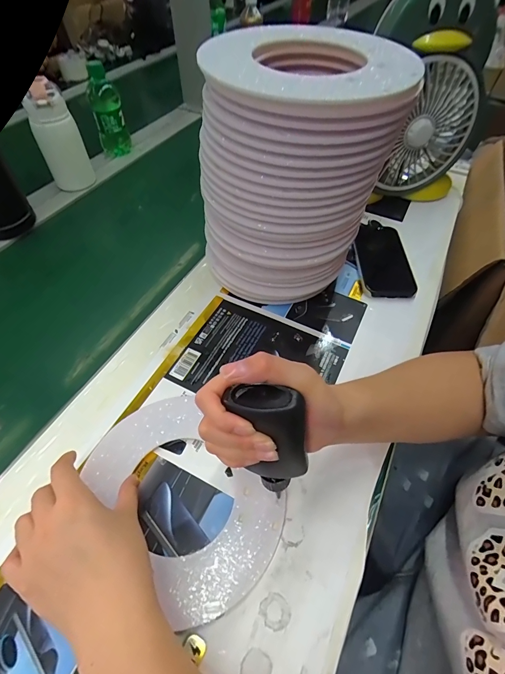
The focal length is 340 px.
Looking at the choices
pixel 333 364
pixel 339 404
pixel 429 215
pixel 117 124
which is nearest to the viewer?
pixel 339 404

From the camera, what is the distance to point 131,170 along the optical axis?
76.2 cm

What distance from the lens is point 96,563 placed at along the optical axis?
0.737 ft

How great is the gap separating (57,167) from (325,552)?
0.761 meters

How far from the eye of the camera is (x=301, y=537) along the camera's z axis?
30.2cm

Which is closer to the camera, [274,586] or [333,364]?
[274,586]

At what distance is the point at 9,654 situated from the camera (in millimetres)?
255

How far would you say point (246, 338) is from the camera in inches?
17.17

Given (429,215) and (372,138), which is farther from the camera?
(429,215)

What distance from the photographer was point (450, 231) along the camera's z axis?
2.070 feet

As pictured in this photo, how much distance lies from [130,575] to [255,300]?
13.16 inches

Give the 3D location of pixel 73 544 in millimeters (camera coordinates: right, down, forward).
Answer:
(-122, 142, 229)

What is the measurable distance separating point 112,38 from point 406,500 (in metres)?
1.656

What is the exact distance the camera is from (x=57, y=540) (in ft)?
0.757

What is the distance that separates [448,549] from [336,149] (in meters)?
0.380

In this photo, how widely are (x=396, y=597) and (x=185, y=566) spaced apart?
27.1 centimetres

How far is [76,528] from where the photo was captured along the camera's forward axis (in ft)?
0.764

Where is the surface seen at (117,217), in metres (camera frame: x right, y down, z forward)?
(-0.327, -0.288, 0.810)

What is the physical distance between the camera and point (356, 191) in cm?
33.3

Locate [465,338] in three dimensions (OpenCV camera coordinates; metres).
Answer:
(0.346, 0.003, 0.546)

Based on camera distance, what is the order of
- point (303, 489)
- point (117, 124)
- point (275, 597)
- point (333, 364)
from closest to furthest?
point (275, 597), point (303, 489), point (333, 364), point (117, 124)

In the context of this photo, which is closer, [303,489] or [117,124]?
[303,489]

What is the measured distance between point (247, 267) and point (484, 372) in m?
0.282
